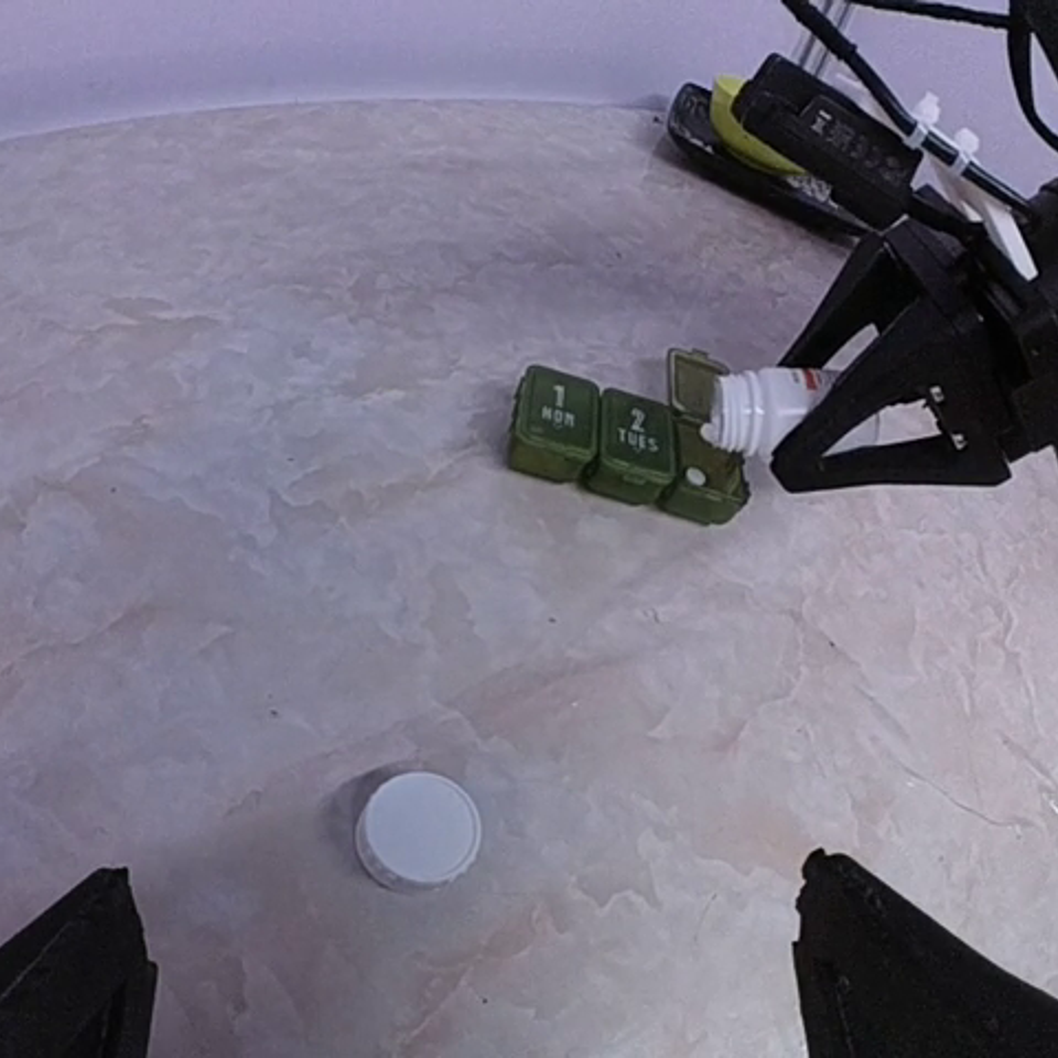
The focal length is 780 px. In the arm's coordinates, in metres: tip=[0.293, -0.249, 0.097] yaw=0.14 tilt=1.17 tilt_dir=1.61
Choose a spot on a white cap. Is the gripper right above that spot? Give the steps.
White cap: pixel (422, 827)
Where the gripper would land: (377, 989)
Offset right in the image: about 0.009 m
Offset up in the image: about 0.039 m
Image right, in the arm's axes = (cos(yaw), sin(yaw)) = (cos(0.14), sin(0.14)) = (0.990, 0.140)
Image up, in the arm's axes = (-sin(yaw), cos(yaw)) = (-0.140, 0.990)
Move = offset right * image right + offset up * image up = 0.009 * (0.990, 0.140) + 0.039 * (-0.140, 0.990) = (0.003, 0.040) m
New position = tip + move = (0.293, -0.249) + (0.003, 0.040) = (0.296, -0.209) m
Length of the move = sqrt(0.003^2 + 0.040^2) = 0.040 m
Lined up (within 0.02 m)? 0.040 >= 0.02, so no
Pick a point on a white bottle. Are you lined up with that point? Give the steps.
White bottle: pixel (759, 406)
Where the gripper would land: (377, 989)
Offset right in the image: about 0.108 m
Offset up in the image: about 0.164 m
Image right, in the arm's axes = (cos(yaw), sin(yaw)) = (cos(0.14), sin(0.14)) = (0.990, 0.140)
Image up, in the arm's axes = (-sin(yaw), cos(yaw)) = (-0.140, 0.990)
Move = offset right * image right + offset up * image up = 0.108 * (0.990, 0.140) + 0.164 * (-0.140, 0.990) = (0.084, 0.177) m
New position = tip + move = (0.293, -0.249) + (0.084, 0.177) = (0.377, -0.072) m
Length of the move = sqrt(0.084^2 + 0.177^2) = 0.196 m
Lined up (within 0.02 m)? 0.196 >= 0.02, so no
